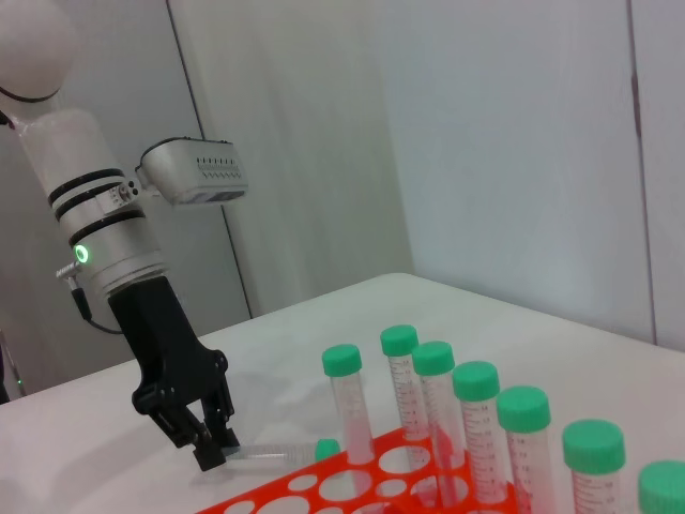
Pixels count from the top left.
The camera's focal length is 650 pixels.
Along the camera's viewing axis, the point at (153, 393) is 0.44 metres out.
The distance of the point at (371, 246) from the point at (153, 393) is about 0.91 metres.
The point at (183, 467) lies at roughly 0.52 metres from the camera.
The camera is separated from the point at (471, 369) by 0.31 metres.
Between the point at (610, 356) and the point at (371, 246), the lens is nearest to the point at (610, 356).
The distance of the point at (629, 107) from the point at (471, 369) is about 0.33 metres.
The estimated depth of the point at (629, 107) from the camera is 0.53 metres.
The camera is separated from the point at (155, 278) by 0.47 metres.
